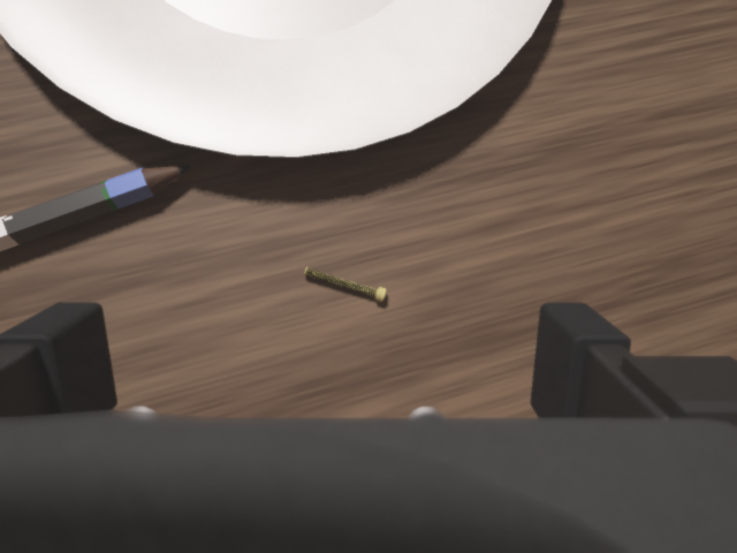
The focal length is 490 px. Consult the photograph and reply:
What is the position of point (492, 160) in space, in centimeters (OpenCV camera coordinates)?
(4.4, -4.1, 17.4)

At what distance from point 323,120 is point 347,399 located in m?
0.089

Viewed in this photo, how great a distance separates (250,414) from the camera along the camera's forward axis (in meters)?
0.156

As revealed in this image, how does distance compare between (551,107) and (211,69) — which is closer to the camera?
(211,69)

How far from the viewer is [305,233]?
16.4 cm

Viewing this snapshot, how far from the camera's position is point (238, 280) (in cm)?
16.0

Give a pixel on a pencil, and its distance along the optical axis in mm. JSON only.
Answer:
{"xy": [84, 204], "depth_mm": 148}

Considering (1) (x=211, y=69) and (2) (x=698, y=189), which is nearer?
(1) (x=211, y=69)

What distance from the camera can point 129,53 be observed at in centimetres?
15.2

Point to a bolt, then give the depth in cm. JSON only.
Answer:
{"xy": [347, 283], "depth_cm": 16.0}

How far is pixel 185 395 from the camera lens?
0.506 ft

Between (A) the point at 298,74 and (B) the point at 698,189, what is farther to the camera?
(B) the point at 698,189

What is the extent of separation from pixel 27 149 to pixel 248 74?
74 mm

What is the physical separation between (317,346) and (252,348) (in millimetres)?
21

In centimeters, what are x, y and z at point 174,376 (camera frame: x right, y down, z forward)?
(-6.1, 3.1, 15.5)

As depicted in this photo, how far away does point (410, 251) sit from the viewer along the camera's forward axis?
0.549ft

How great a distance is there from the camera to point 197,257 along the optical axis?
0.523ft

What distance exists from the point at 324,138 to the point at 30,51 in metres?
0.090

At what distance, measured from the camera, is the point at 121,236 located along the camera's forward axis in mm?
157
